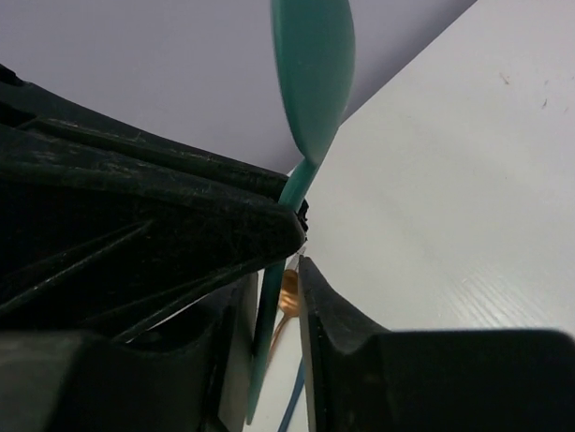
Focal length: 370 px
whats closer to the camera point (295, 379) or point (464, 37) point (295, 379)
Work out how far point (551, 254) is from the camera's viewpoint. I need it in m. 0.281
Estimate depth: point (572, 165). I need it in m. 0.301
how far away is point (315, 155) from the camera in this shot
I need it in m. 0.084
